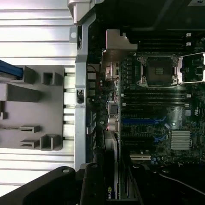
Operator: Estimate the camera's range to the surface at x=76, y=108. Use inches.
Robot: Roughly 9.7 inches
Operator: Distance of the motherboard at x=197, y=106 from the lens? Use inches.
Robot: Roughly 15.2 inches
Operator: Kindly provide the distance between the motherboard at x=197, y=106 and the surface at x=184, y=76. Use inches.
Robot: Roughly 3.0 inches
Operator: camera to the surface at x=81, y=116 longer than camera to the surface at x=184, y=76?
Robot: No
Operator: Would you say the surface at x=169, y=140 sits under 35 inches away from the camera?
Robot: Yes
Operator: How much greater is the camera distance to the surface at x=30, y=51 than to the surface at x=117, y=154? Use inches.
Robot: Roughly 11.4 inches
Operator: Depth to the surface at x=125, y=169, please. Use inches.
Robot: Roughly 4.5 inches
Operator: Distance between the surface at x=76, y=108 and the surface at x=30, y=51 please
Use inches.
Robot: Roughly 10.5 inches
